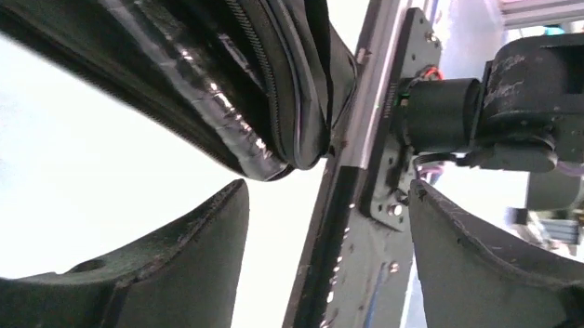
Query: The bag at 204,41 is fixed. To meet it, should the dark cylinder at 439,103 go farther from the camera or closer to the camera? Reply with one of those two words.
Result: Closer
Query: If the dark cylinder were picked up and set down at the bag at 204,41, which way would it have moved across the image: left or right?
Result: Left
Query: is the dark cylinder down or up from the bag at 204,41 in the frame
Result: Down
